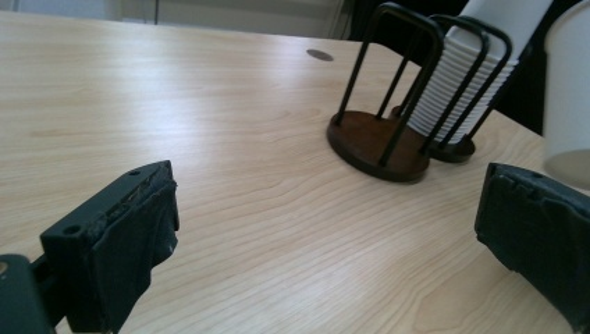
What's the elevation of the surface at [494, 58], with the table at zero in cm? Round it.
It's 11 cm up.
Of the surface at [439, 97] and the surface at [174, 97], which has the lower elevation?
It's the surface at [174, 97].
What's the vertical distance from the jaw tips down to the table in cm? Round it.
I'd estimate 8 cm.
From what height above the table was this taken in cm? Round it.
The camera is at 15 cm.
